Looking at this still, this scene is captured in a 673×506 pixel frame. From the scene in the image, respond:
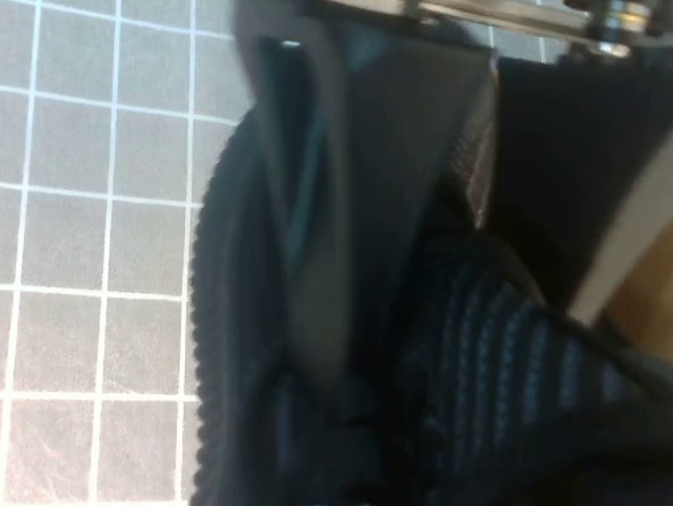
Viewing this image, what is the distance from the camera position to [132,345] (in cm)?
38.0

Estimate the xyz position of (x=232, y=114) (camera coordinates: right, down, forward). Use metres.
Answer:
(-0.056, -0.075, 0.432)

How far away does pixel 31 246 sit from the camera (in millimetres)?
370

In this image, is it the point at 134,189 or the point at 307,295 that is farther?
the point at 134,189

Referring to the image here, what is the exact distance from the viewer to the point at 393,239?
12.7cm

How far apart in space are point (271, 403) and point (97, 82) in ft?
1.032

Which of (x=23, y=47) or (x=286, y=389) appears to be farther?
(x=23, y=47)

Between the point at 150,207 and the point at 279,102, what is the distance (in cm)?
29.3

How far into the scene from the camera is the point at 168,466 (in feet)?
1.230

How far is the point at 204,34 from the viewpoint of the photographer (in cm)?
43.6

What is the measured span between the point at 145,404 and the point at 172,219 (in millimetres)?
93

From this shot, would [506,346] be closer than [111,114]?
Yes

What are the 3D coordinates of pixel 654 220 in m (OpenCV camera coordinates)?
(0.066, -0.007, 0.172)

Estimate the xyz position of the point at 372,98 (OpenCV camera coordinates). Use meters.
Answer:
(0.005, -0.022, 0.118)

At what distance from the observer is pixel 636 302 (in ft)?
1.442

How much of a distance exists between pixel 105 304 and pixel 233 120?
0.402 feet

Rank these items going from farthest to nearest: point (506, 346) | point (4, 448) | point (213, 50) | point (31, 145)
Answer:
point (213, 50) > point (31, 145) > point (4, 448) > point (506, 346)

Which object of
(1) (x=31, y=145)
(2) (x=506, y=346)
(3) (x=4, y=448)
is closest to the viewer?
(2) (x=506, y=346)

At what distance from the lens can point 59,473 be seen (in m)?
0.353

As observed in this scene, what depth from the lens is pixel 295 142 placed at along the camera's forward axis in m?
0.122

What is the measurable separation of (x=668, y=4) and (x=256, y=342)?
102 millimetres

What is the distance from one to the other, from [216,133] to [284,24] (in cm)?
31.6

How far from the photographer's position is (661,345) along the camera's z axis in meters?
0.423
